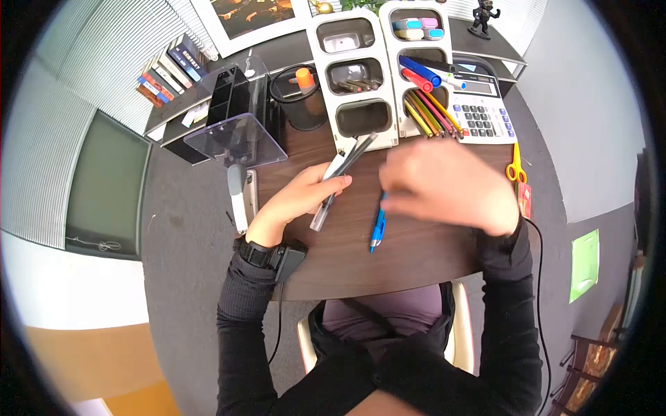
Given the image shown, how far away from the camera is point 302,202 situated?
0.267 metres

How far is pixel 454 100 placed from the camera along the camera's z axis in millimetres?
323

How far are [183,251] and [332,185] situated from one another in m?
1.407

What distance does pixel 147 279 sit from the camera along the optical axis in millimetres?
1246

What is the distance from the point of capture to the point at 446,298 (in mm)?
515

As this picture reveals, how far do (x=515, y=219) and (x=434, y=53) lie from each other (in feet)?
1.065

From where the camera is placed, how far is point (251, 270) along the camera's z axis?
0.270 m

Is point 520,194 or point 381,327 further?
point 381,327

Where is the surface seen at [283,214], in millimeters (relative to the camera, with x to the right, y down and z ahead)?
(-52, 15, 268)

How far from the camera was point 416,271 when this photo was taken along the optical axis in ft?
0.990

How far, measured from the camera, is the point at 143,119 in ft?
4.242

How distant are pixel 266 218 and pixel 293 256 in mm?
66

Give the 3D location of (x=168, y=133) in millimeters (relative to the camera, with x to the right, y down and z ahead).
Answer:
(-979, -434, 1014)

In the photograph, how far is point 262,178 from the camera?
0.382 metres

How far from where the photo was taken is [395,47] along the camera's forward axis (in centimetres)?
23.0

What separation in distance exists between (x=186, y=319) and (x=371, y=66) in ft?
5.623

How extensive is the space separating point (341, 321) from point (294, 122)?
445 millimetres

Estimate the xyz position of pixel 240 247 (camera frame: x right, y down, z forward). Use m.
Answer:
(-0.118, 0.062, 0.275)

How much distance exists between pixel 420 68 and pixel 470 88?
0.179 meters
